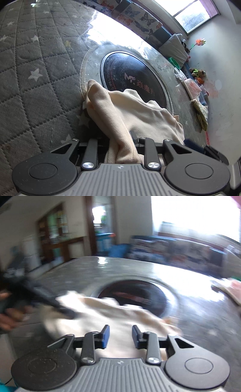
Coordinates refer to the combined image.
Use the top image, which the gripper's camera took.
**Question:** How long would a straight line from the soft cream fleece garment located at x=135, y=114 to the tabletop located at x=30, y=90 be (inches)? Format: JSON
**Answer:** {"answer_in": 7.0}

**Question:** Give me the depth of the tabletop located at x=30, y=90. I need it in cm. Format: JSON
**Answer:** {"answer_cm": 12.1}

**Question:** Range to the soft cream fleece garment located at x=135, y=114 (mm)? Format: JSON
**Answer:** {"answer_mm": 195}

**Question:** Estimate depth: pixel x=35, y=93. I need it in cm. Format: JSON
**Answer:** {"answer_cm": 12.5}

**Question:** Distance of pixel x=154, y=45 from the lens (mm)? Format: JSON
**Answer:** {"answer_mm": 1624}

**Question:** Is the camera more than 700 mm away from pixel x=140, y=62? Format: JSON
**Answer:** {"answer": false}

